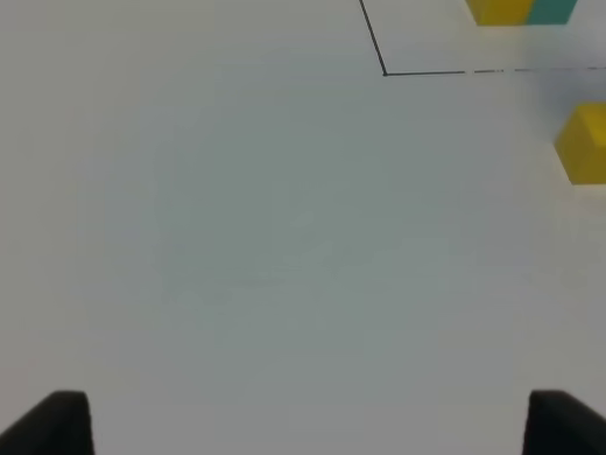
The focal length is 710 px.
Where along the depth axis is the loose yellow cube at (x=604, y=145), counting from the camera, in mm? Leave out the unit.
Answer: 471
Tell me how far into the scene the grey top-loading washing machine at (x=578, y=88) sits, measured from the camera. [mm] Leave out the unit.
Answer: no grey top-loading washing machine in view
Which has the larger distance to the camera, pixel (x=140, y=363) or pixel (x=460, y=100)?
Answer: pixel (x=460, y=100)
